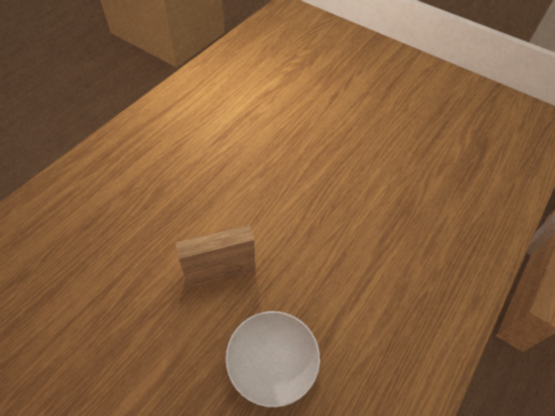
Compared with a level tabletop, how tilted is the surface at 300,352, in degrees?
37
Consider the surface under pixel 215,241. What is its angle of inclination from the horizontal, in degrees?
0
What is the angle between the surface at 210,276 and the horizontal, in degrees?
90
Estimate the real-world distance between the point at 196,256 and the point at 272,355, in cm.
24
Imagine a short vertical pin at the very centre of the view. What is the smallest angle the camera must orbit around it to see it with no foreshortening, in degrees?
56
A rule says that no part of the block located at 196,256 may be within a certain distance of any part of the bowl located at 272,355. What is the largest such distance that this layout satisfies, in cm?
11
